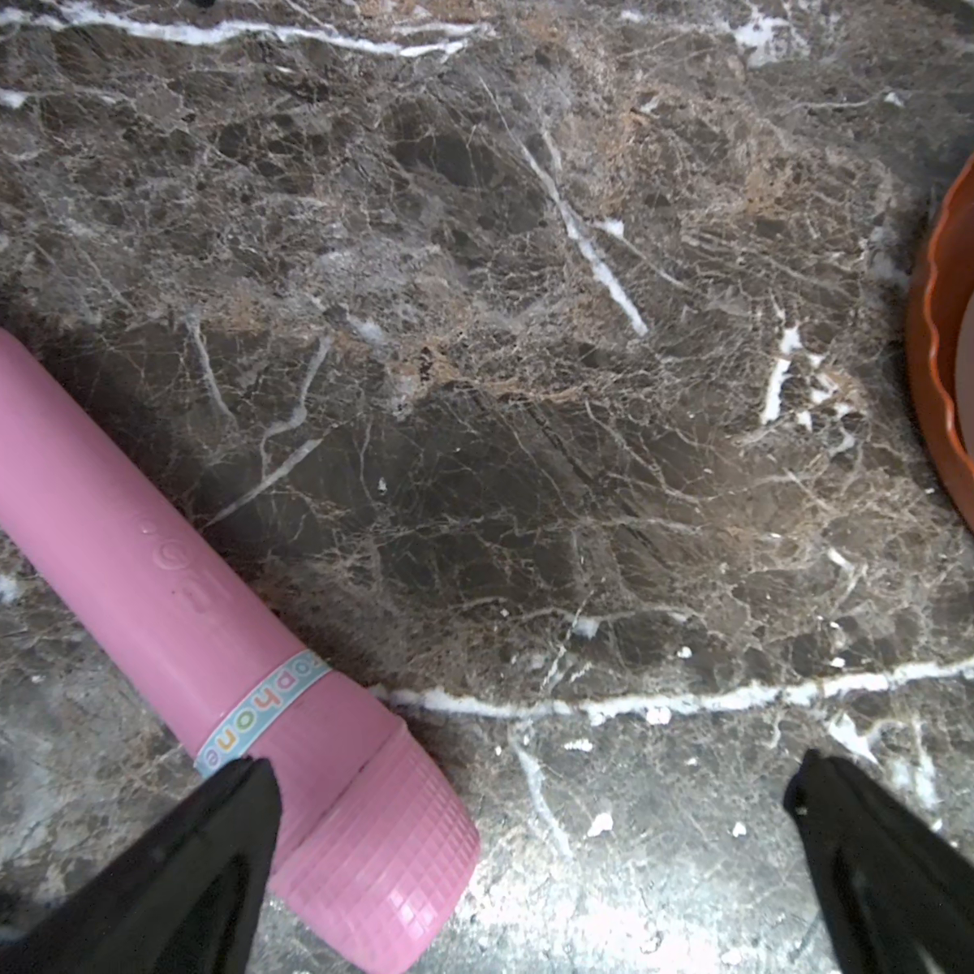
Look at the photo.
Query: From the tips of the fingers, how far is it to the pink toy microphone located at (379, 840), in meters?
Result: 0.058 meters.
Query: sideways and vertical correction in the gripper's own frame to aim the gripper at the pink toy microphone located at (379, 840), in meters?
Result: 0.037 meters to the left and 0.042 meters down.
